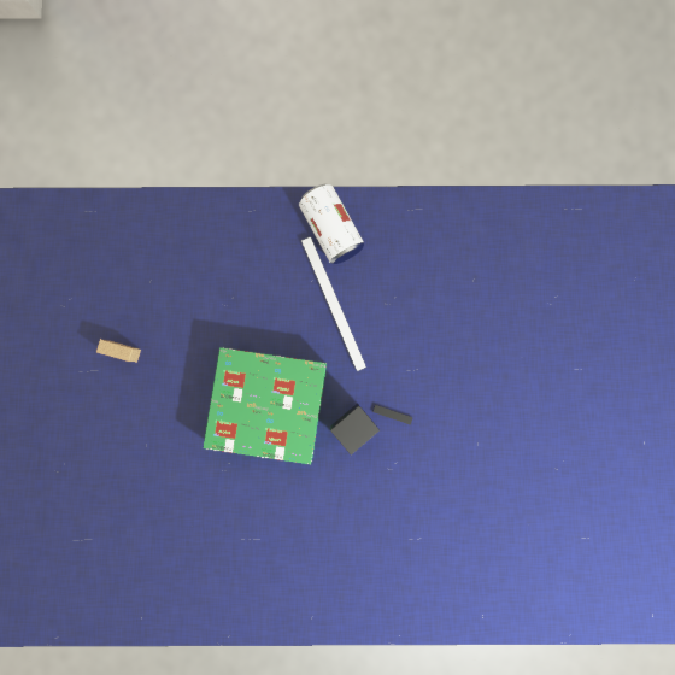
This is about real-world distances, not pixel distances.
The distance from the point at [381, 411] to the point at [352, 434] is 8.6cm.
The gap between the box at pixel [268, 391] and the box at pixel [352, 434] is 2.3cm.
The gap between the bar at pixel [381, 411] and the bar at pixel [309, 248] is 6.6cm.
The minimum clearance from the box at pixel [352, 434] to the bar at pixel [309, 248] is 5.6cm.
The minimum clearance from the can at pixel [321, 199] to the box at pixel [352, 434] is 24.2cm.
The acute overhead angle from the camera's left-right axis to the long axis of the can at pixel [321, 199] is 62°.
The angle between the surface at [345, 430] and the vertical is 90°.
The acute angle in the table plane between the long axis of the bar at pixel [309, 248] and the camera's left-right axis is 67°.
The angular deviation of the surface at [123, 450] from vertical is 90°.
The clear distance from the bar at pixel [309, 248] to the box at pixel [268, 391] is 4.4cm.
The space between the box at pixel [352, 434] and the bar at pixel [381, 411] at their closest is 1.0cm.
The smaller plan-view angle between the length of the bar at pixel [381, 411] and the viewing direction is 71°.
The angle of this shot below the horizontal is 86°.
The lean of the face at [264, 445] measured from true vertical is 90°.
